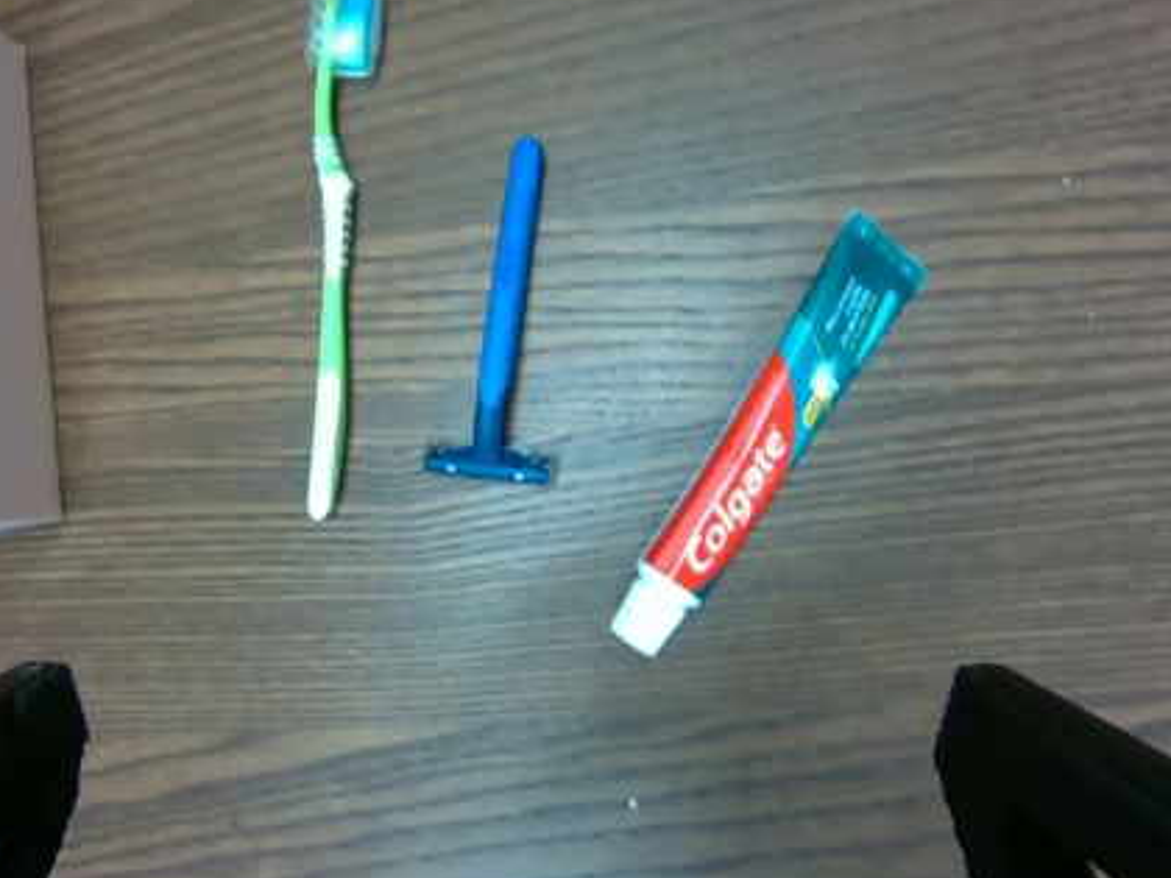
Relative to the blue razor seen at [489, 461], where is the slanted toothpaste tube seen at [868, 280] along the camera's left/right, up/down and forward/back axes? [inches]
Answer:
right 4.5 in, up 2.2 in and back 0.7 in
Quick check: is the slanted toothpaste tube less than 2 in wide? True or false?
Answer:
true
